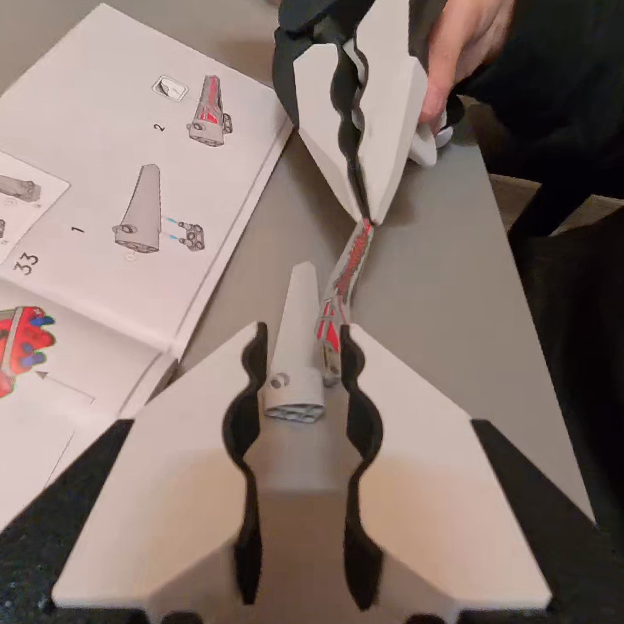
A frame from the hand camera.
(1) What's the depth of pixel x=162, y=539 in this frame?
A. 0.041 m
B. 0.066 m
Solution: B. 0.066 m
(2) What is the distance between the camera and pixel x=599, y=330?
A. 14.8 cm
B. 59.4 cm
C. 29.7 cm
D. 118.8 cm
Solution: C. 29.7 cm
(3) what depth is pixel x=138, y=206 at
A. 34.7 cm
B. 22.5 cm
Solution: B. 22.5 cm
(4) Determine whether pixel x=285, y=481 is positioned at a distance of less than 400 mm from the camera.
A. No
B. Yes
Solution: B. Yes
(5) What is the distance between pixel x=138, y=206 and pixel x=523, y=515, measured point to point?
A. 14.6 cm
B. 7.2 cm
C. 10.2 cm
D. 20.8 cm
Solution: D. 20.8 cm
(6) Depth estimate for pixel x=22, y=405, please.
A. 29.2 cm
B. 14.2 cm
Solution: B. 14.2 cm
